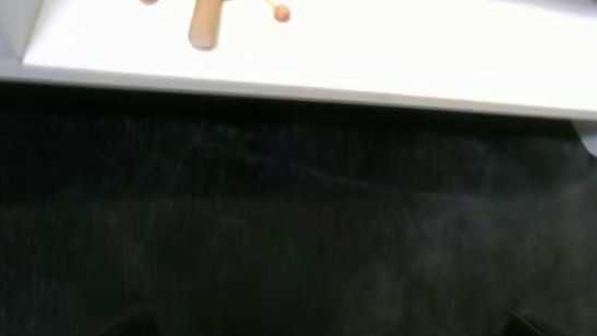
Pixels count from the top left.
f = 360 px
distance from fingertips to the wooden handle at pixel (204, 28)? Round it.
Around 22 centimeters
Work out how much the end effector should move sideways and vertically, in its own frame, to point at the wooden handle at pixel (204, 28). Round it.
Left: 9 centimeters / up: 6 centimeters
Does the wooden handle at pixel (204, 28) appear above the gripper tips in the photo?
Yes
